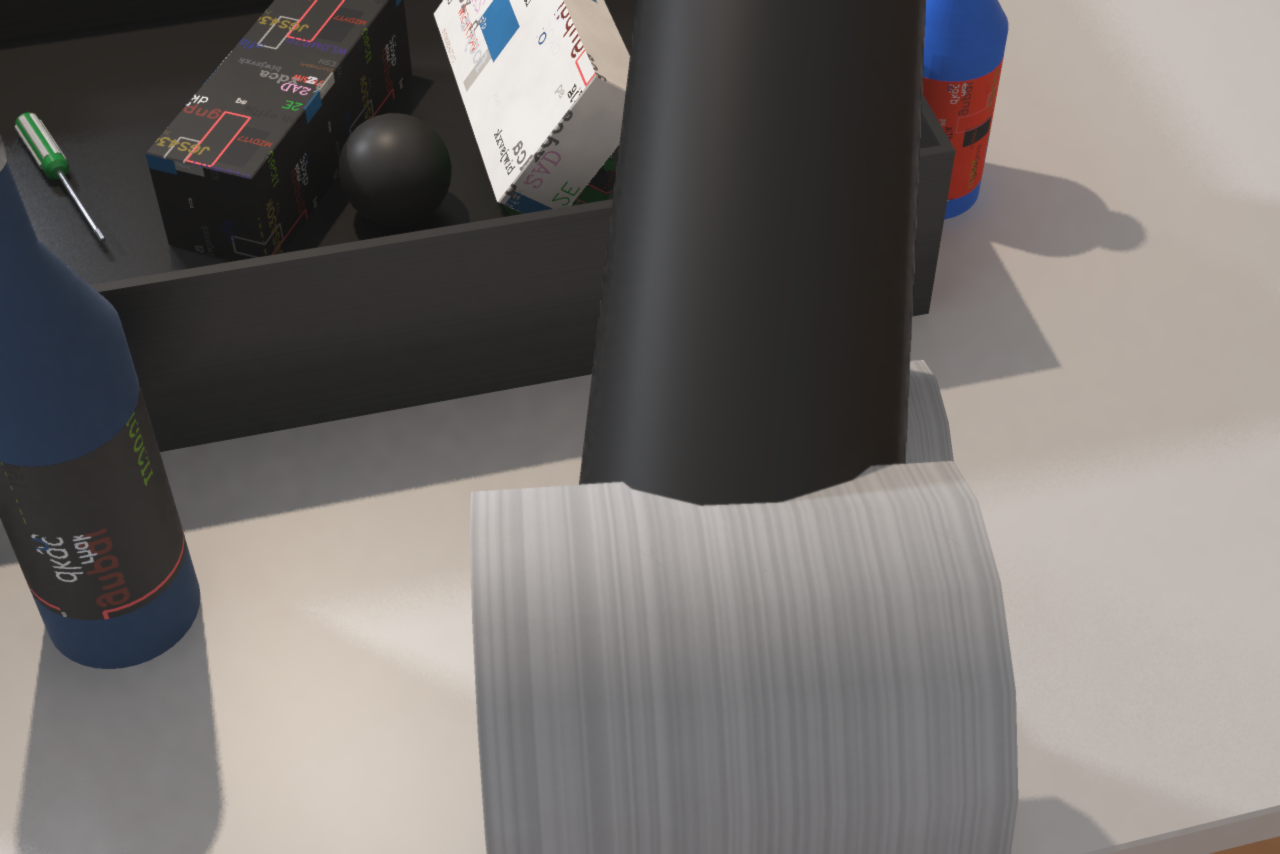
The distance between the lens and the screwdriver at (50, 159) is 111.0 centimetres.
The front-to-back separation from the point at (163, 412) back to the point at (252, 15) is 28.6 centimetres.
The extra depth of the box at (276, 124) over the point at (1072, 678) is 17.0 centimetres.
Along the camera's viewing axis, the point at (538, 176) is 95.8 centimetres out.
